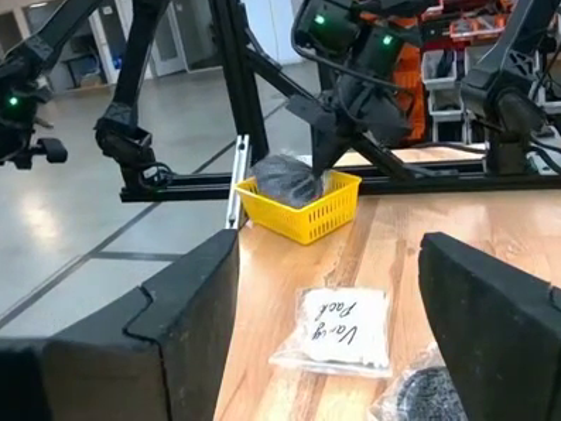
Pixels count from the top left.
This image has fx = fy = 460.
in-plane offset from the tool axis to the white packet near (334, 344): Right: 0.035 m; down: 0.223 m
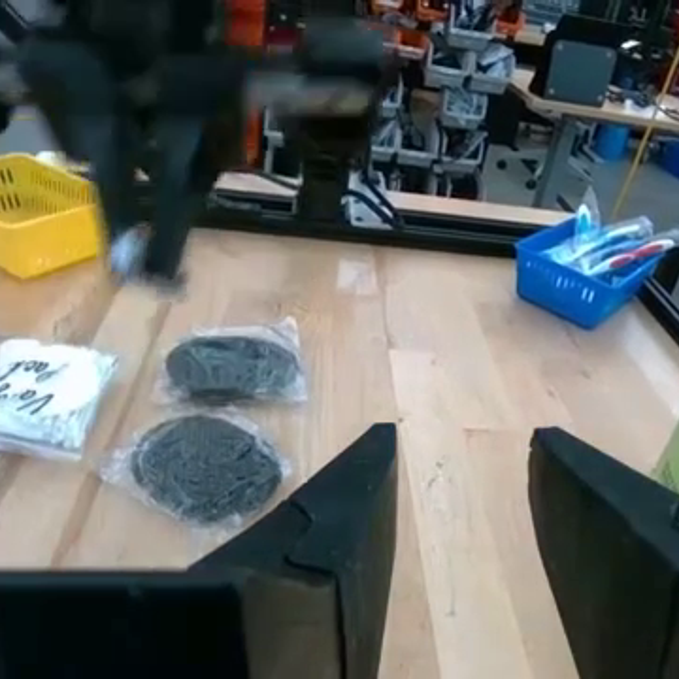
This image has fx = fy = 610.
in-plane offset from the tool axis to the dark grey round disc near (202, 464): Left: 0.133 m; down: 0.147 m
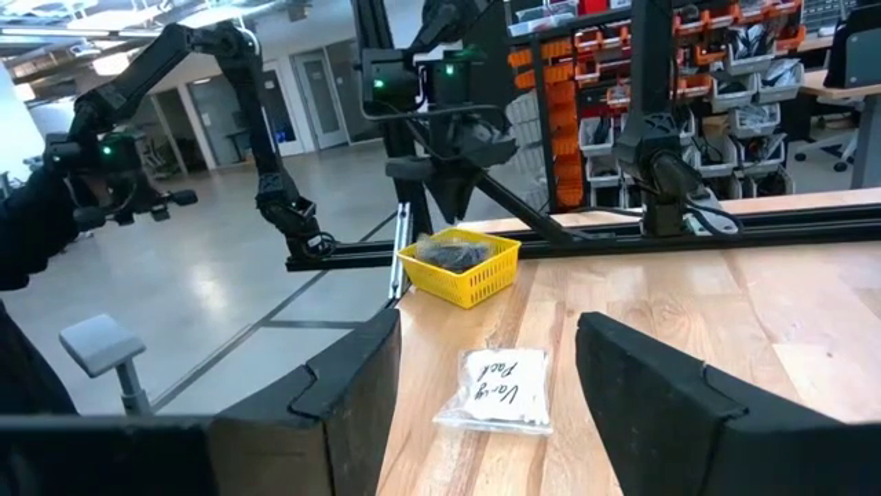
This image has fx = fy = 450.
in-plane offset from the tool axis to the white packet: Right: 0.038 m; down: 0.210 m
